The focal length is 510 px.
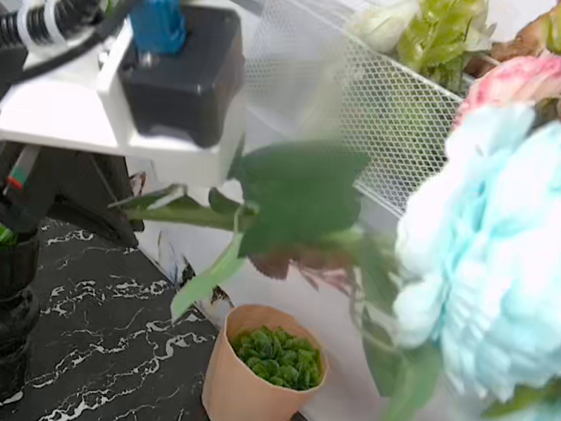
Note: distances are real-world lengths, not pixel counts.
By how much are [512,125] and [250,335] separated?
50.9cm

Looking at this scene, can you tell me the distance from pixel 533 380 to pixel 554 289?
0.083 feet

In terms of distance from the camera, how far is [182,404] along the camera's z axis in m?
0.618

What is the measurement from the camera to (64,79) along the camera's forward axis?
166 mm

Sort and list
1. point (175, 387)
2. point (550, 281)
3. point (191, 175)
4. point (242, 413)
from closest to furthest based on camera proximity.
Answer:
1. point (550, 281)
2. point (191, 175)
3. point (242, 413)
4. point (175, 387)

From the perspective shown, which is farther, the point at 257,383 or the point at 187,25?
the point at 257,383

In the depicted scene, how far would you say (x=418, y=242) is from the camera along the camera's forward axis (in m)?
0.158

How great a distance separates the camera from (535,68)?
0.387m

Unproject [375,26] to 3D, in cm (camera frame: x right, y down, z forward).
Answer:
(6.8, -13.4, 47.0)

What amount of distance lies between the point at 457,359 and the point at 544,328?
23 mm

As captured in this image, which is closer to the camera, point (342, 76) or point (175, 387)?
point (342, 76)

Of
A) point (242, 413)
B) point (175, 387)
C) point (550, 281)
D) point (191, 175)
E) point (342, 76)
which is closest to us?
point (550, 281)

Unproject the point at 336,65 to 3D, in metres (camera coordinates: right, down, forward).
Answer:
(0.044, -0.122, 0.527)

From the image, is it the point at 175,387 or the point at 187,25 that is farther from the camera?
the point at 175,387

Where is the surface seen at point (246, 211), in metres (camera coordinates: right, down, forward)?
(-0.014, 0.001, 0.191)

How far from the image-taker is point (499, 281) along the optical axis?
0.473 ft

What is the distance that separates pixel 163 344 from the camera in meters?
0.686

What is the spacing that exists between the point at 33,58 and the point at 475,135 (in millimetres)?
138

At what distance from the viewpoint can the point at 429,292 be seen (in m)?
0.156

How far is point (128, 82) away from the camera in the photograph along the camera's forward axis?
14.4cm

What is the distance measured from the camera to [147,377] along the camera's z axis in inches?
24.68

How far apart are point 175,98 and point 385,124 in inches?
15.22

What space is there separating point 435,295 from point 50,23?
133mm
